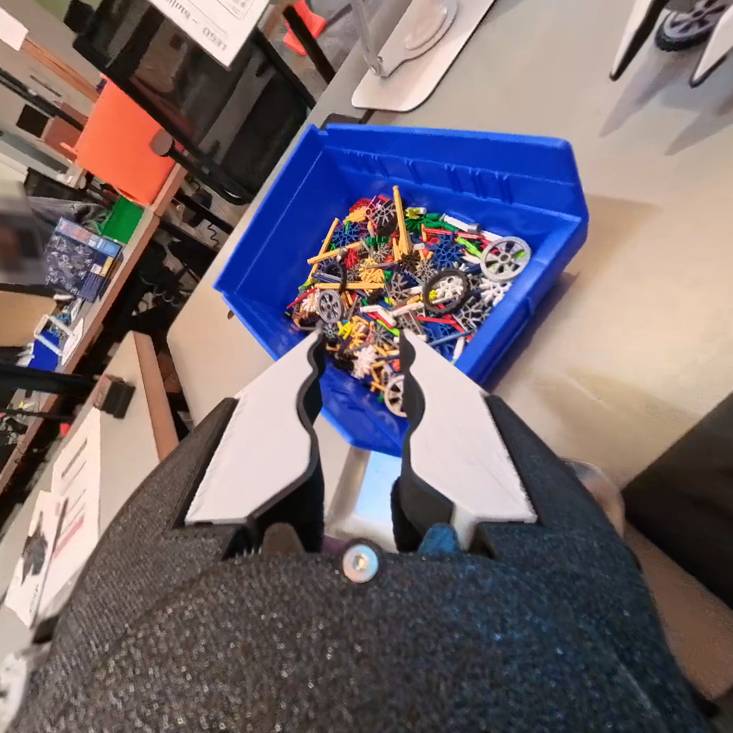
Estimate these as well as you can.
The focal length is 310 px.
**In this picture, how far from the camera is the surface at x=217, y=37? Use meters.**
I'd estimate 0.31 m.

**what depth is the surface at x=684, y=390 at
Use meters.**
That's 0.19 m.

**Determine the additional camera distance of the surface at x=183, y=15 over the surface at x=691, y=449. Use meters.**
I'd say 0.13 m.

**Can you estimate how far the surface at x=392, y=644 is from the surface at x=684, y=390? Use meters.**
approx 0.24 m

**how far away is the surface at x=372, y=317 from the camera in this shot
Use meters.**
About 0.33 m from the camera.

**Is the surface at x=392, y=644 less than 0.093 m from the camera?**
yes

